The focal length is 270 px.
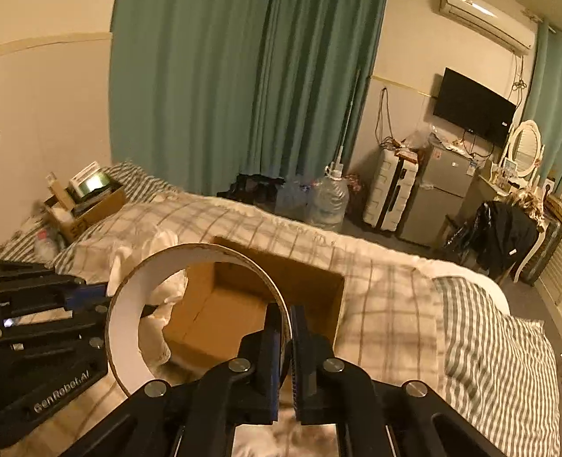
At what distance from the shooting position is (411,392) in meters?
0.061

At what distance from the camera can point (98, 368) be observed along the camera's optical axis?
8.4 centimetres

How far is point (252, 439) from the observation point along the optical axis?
23.0cm

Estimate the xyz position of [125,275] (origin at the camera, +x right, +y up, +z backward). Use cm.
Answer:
(-9.7, -2.8, -14.6)

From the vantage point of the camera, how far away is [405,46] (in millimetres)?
1649

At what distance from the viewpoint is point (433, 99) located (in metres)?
1.773

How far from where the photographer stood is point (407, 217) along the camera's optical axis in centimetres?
192.7

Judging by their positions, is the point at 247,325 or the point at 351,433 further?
the point at 247,325

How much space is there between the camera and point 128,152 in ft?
3.267

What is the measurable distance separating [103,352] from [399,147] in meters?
2.139

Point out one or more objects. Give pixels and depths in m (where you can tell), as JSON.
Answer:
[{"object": "wide white tape ring", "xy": [126, 311]}, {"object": "cloth", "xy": [157, 293]}, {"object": "box", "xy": [237, 311], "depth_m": 0.445}]

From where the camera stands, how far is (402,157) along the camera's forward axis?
172.3 centimetres

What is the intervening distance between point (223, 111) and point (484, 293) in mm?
1824

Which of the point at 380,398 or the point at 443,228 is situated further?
the point at 443,228

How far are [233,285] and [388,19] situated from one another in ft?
7.635

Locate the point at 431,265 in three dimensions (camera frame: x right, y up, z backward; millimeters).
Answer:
(461, -109, -732)

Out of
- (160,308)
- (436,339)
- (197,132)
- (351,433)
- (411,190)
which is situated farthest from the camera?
(411,190)

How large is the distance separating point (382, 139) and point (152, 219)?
6.790ft
